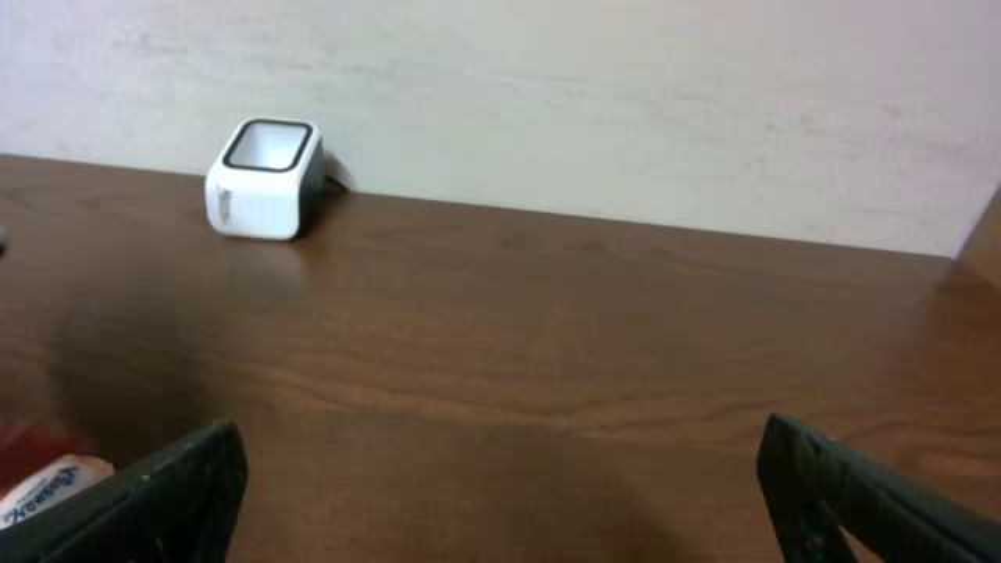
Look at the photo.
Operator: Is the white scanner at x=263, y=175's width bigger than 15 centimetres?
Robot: No.
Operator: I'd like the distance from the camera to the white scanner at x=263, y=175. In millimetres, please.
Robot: Approx. 459 millimetres.
